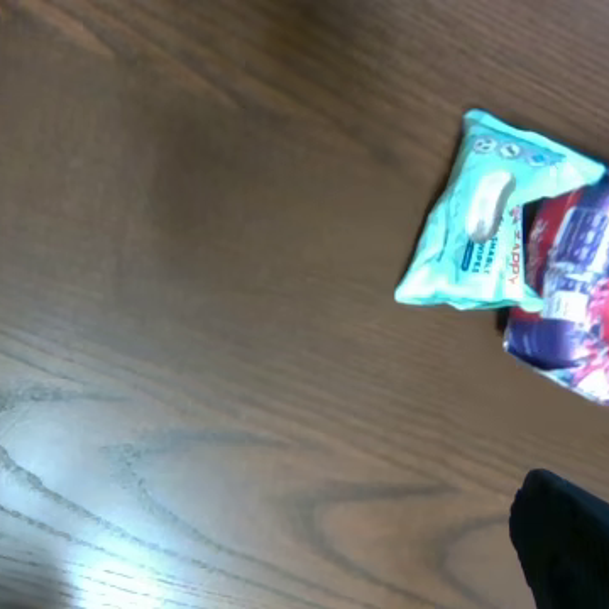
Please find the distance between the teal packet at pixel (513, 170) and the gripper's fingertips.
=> That's about 300mm.
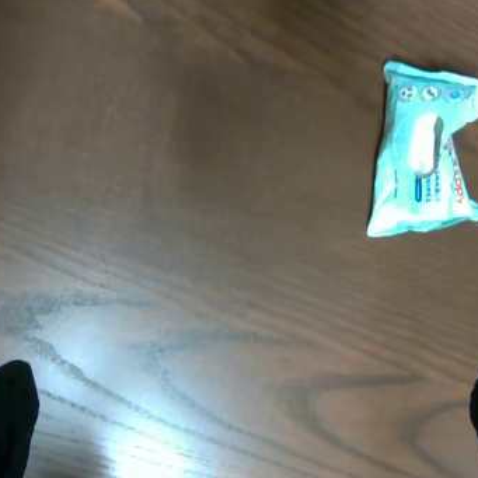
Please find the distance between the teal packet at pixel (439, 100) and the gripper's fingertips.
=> That's about 307mm.
